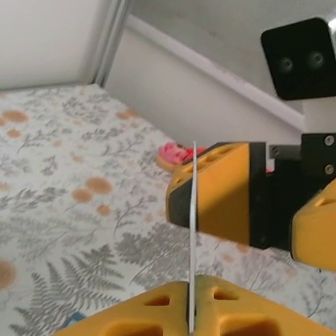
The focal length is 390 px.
Has the point at (156, 271) got more than 100 cm of space between it and the camera? Return a boolean. false
If you measured from the camera, would the point at (229, 292) or the point at (74, 62) be closer? point at (229, 292)
Which sits in front relative to the camera, the point at (18, 113) or the point at (2, 179)? point at (2, 179)
What's the range from the camera to the point at (274, 217) in centimeters? Just the number. 22.3
What distance is the point at (189, 60) from the camera at in centimeters? Just the number. 86.8
